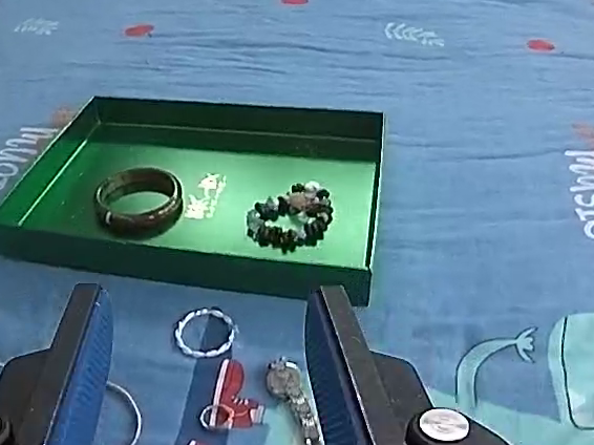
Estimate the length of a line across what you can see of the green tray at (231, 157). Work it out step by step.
True size: about 30.9 cm
Edges: (22, 176), (377, 210)
Size in pixels = sqrt((377 - 22)^2 + (210 - 176)^2) = 357 px
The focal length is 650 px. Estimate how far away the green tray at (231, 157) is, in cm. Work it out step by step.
Depth = focal length * true size / size in pixels = 650 * 30.9 / 357 = 56.3 cm
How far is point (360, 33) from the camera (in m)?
0.874
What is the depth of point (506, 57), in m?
0.774
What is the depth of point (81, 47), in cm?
89.1
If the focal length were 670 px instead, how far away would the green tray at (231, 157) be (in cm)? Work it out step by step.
Depth = focal length * true size / size in pixels = 670 * 30.9 / 357 = 58.0 cm
